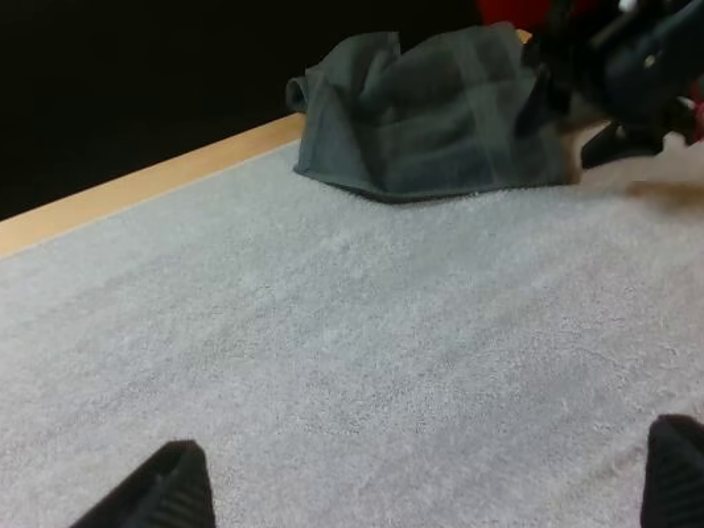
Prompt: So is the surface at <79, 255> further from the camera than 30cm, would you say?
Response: Yes

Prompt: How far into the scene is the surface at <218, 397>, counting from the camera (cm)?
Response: Approx. 44.9cm

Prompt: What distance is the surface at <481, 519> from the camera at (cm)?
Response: Approx. 43.1cm

